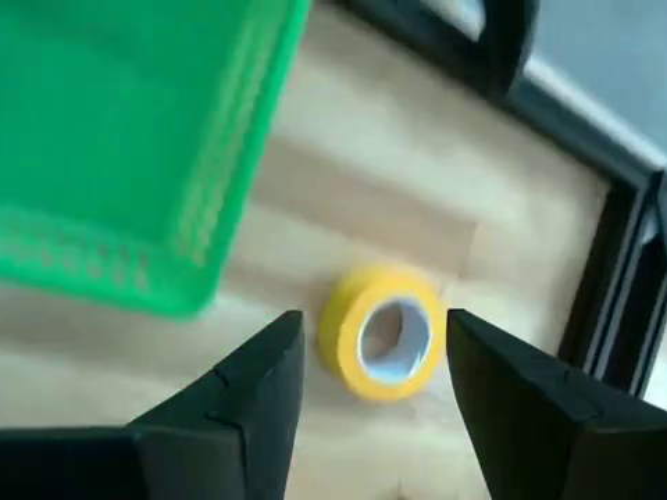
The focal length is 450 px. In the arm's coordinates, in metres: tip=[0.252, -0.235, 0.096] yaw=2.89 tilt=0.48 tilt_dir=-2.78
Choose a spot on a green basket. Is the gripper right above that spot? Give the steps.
Green basket: at (78, 109)
Spot straight below the gripper: (269, 270)
Error right in the picture ≈ -0.074 m
Error up in the picture ≈ 0.065 m
Picture right, in the arm's axes = (cos(yaw), sin(yaw)) = (cos(2.89), sin(2.89)) = (-0.969, 0.249)
Picture up, in the arm's axes = (-sin(yaw), cos(yaw)) = (-0.249, -0.969)
Move = error right × picture right + error up × picture up = -0.074 × (-0.969, 0.249) + 0.065 × (-0.249, -0.969) = (0.056, -0.081) m
Target = tip + move = (0.252, -0.235) + (0.056, -0.081) = (0.308, -0.316) m
Length of the move = √(0.056² + (-0.081)²) = 0.098 m
Lined up (within 0.02 m)? 0.098 ≥ 0.02, so no
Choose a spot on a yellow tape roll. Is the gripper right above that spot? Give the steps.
Yellow tape roll: at (384, 379)
Spot straight below the gripper: (269, 270)
Error right in the picture ≈ 0.050 m
Error up in the picture ≈ -0.053 m
Picture right, in the arm's axes = (cos(yaw), sin(yaw)) = (cos(2.89), sin(2.89)) = (-0.969, 0.249)
Picture up, in the arm's axes = (-sin(yaw), cos(yaw)) = (-0.249, -0.969)
Move = error right × picture right + error up × picture up = 0.050 × (-0.969, 0.249) + (-0.053) × (-0.249, -0.969) = (-0.035, 0.064) m
Target = tip + move = (0.252, -0.235) + (-0.035, 0.064) = (0.217, -0.171) m
Length of the move = √((-0.035)² + 0.064²) = 0.073 m
Lined up (within 0.02 m)? 0.073 ≥ 0.02, so no
